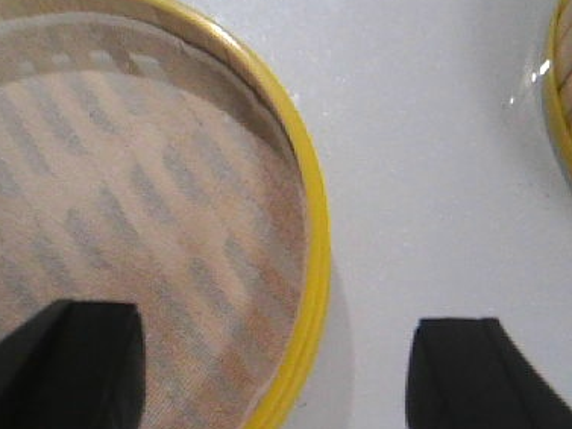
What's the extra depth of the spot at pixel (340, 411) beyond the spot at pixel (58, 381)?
21.4 cm

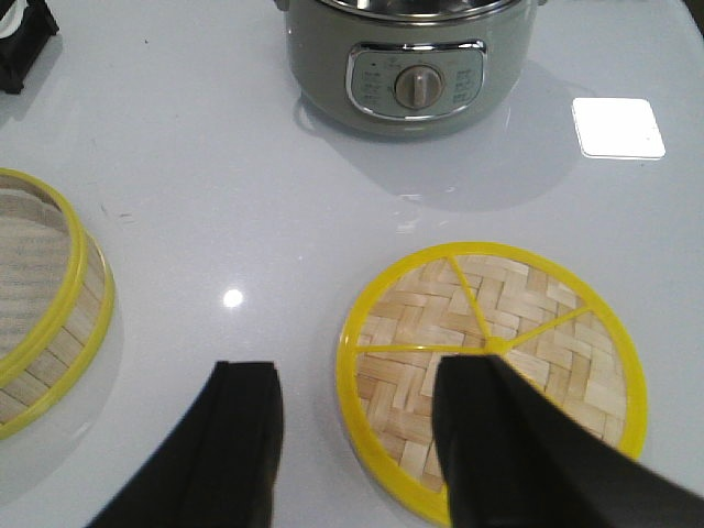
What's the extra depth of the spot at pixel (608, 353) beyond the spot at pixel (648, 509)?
33.3 cm

